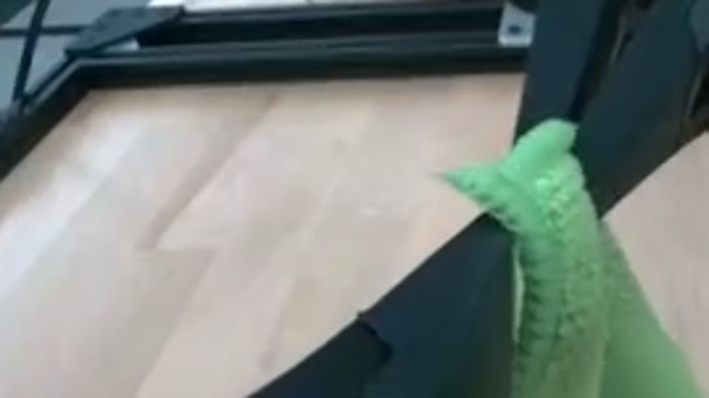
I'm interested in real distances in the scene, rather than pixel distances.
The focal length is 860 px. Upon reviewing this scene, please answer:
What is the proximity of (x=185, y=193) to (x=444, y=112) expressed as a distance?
148mm

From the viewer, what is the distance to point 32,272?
0.47m

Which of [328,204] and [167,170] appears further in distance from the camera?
[167,170]

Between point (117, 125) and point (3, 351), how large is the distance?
0.18m

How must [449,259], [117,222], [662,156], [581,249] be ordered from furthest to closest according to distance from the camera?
[117,222]
[662,156]
[581,249]
[449,259]

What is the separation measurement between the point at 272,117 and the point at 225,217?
0.09 meters

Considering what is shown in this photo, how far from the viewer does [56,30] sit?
3.01m

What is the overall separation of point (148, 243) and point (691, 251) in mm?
268

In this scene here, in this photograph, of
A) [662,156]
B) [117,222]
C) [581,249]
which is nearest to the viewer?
[581,249]

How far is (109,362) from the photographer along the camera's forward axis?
0.40 meters

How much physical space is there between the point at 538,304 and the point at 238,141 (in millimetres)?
427

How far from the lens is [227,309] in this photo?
0.41m

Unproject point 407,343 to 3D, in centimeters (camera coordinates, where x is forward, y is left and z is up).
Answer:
(7.3, -0.5, -1.2)

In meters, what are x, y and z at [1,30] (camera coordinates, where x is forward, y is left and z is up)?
(3.105, 1.148, 0.573)

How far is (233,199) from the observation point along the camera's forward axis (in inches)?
18.88

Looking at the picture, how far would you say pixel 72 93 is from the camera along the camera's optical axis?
0.60 m

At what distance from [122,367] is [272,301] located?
0.07m

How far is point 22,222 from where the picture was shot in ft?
1.66

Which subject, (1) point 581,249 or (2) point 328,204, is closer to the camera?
(1) point 581,249

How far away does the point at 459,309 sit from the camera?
0.08 m

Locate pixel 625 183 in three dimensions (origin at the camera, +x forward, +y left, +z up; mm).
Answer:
(131, -43, 2)

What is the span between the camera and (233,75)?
58.0cm
